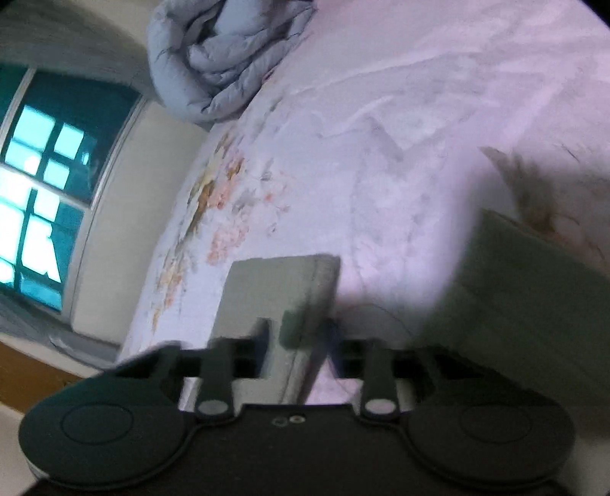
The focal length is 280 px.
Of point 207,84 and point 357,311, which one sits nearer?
point 357,311

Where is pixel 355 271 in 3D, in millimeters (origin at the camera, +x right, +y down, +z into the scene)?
(28, 5, 149)

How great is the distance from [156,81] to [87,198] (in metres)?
1.20

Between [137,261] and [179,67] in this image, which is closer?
[179,67]

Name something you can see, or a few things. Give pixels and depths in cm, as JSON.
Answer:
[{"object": "rolled quilt", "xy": [225, 57], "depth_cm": 50.0}]

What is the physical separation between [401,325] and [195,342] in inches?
10.17

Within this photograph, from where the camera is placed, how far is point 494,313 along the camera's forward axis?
0.08 metres

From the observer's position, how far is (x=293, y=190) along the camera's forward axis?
24.2 cm

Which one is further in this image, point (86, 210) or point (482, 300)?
point (86, 210)

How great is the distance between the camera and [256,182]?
326 millimetres

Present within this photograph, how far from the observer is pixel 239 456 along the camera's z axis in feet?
0.14

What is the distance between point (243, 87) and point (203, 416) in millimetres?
671

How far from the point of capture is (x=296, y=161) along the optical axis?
261 mm

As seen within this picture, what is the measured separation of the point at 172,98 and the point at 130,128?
102.6cm

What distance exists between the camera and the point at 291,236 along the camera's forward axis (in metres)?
0.21

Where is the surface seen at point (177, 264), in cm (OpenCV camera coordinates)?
(-24.9, 0.5, 52.9)

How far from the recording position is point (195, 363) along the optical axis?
0.08 metres

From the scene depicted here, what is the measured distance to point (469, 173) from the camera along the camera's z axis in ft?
0.37
